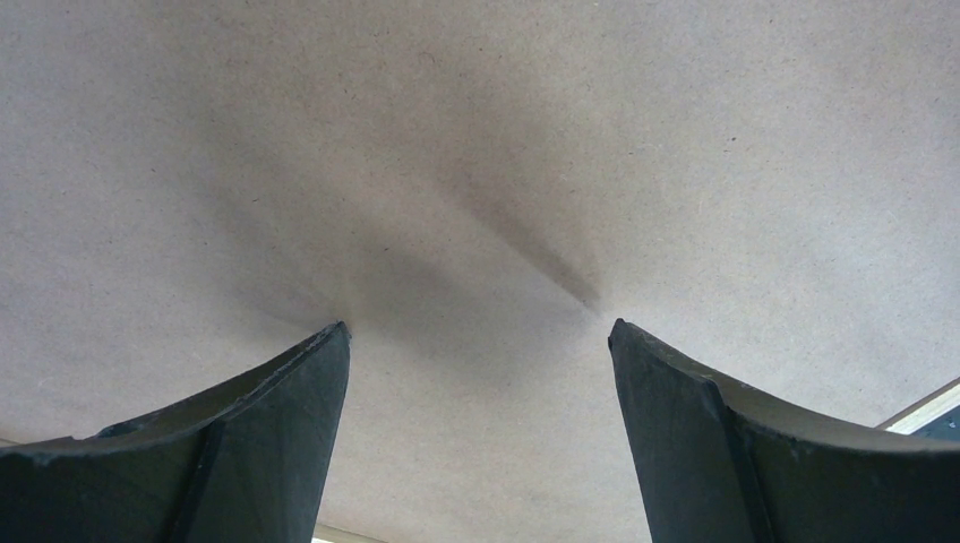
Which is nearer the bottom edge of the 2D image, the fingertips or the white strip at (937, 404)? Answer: the white strip at (937, 404)
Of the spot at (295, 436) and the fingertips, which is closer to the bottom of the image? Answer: the spot at (295, 436)
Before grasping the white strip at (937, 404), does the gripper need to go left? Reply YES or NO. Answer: NO
